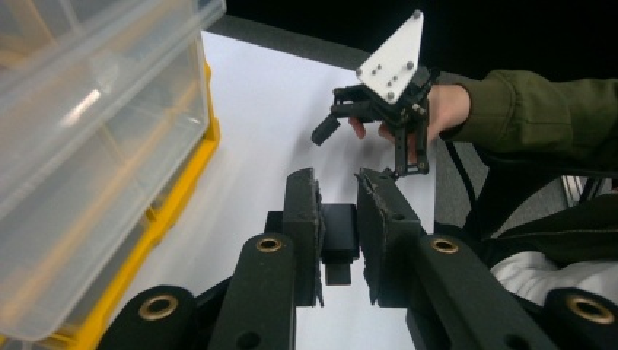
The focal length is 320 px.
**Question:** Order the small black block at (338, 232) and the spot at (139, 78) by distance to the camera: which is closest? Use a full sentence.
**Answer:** Comparing how far the small black block at (338, 232) and the spot at (139, 78) are from the camera, the nearer is the small black block at (338, 232).

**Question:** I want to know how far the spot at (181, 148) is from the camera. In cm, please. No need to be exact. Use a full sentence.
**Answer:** In camera coordinates, the spot at (181, 148) has a depth of 32 cm.

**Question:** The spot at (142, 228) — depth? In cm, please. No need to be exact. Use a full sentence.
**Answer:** Relative to the camera, the spot at (142, 228) sits at a depth of 31 cm.

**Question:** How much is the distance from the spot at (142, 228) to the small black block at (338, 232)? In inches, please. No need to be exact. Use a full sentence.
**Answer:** The Euclidean distance from the spot at (142, 228) to the small black block at (338, 232) measures 11 in.

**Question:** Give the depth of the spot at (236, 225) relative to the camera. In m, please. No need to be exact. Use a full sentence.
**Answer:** The camera sees the spot at (236, 225) at a depth of 0.37 m.

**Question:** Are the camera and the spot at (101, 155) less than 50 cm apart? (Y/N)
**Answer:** Y

